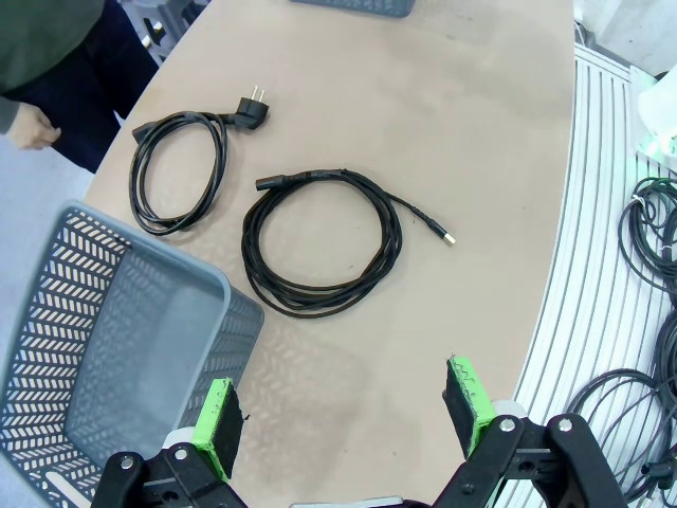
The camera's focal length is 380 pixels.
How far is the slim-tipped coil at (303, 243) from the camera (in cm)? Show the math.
Real span ≈ 17.3 cm
Opposite edges: (247, 278), (386, 193)
Apparent span = sqrt((386 - 247)^2 + (278 - 193)^2) = 163 px
Depth = focal length * real span / apparent span = 380 * 17.3 / 163 = 40.3 cm
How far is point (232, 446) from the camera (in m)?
0.115
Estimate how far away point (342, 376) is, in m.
0.374
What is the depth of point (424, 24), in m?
0.471
